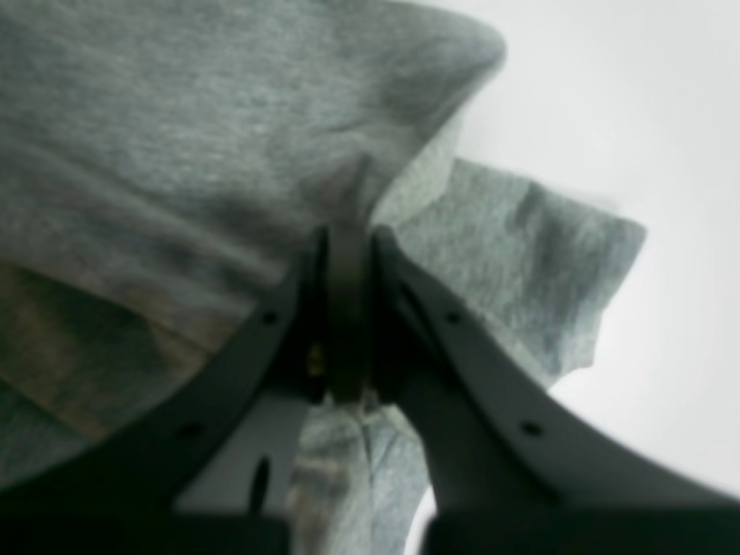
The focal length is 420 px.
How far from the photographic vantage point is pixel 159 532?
0.038m

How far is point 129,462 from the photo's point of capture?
5.0 centimetres

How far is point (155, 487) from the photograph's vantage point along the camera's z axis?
1.86 inches

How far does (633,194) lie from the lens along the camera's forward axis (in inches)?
7.14
